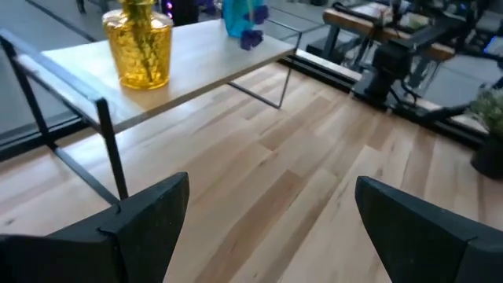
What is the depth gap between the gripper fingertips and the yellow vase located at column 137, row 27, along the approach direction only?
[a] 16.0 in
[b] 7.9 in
[b]
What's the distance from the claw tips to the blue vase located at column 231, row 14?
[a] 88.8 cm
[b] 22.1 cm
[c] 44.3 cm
[c]
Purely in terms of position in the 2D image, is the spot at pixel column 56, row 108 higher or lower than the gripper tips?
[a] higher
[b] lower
[a]
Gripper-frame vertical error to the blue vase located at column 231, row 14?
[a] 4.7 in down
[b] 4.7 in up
[b]
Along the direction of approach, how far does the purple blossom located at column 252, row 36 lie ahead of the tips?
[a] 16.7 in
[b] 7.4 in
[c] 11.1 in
[a]
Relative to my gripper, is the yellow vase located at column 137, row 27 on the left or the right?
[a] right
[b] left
[b]
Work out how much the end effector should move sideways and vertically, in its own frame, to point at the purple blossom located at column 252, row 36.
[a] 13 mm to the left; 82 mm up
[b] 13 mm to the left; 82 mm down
[a]
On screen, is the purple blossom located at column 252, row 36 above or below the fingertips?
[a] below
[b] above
[b]
